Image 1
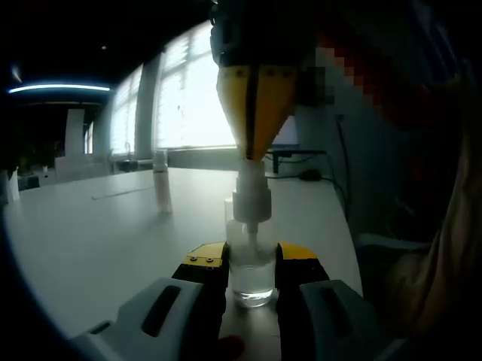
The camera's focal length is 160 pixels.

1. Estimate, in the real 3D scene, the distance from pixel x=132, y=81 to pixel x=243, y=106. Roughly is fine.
4.0 m
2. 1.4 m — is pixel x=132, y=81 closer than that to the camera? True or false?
false
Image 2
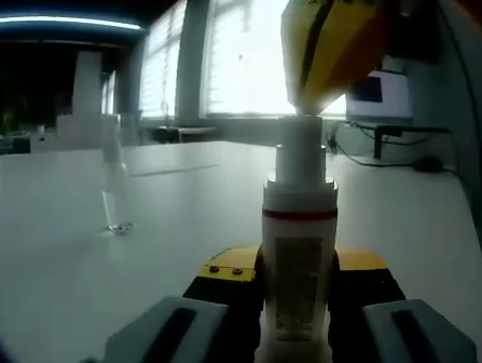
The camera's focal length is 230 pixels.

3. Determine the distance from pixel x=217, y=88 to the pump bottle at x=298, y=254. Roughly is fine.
2.4 m
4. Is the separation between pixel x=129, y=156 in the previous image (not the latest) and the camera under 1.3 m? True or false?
false
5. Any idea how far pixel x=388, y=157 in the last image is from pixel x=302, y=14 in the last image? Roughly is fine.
0.8 m
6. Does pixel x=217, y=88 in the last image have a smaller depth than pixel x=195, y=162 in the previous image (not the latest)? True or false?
false
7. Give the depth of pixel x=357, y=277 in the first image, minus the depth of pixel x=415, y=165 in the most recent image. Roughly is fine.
-0.4 m
